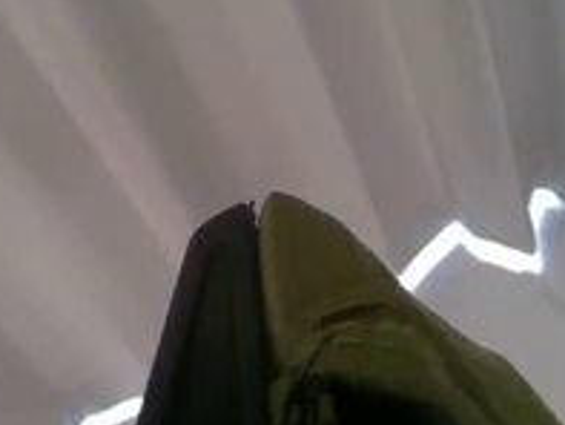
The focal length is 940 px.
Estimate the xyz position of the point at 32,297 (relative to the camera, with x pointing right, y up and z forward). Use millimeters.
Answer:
(-348, -119, 1258)

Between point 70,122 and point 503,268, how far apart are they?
0.73 meters

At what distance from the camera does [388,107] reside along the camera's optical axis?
1.28 m

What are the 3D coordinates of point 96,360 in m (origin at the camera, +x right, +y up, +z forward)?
(-0.288, -0.229, 1.398)

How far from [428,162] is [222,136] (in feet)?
1.10

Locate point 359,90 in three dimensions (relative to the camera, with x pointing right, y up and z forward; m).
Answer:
(0.098, 0.157, 1.233)

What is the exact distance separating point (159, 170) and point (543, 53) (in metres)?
0.54

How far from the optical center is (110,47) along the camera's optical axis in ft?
3.42

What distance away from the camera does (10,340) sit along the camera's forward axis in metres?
1.30

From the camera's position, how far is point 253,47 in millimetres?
1127

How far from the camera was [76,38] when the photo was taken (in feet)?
3.33

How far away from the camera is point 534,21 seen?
1.24 meters

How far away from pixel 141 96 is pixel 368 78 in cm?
30.7

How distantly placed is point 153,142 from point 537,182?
61.1 centimetres

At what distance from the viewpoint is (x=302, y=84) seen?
3.898 ft

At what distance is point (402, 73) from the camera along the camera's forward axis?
4.093ft

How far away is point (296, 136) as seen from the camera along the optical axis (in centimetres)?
124.7
